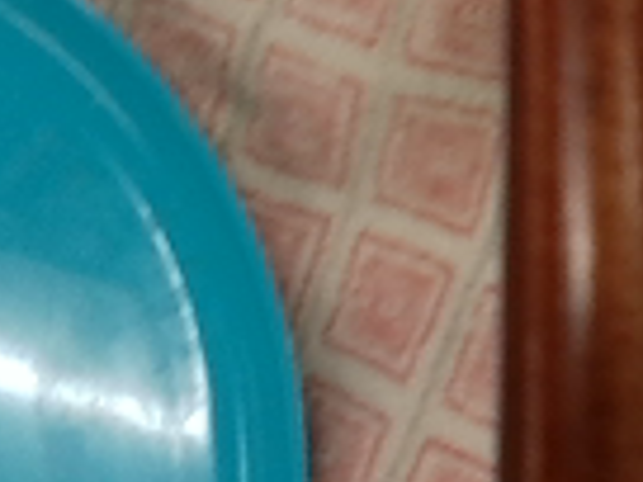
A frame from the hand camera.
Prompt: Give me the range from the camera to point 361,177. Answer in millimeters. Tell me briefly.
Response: In this image, the depth of point 361,177 is roughly 210 mm.

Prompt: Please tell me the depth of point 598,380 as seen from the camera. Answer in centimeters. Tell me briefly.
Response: The distance between the lens and point 598,380 is 8.1 cm.

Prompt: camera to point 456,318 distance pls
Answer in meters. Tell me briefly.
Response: Point 456,318 has a depth from the camera of 0.204 m.

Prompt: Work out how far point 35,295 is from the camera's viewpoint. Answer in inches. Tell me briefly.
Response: Point 35,295 appears at a camera distance of 8.5 in.

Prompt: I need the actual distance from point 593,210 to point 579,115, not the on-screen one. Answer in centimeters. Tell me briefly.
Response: The estimated distance from point 579,115 to point 593,210 is 0.6 cm.

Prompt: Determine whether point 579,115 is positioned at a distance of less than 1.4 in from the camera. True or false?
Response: False

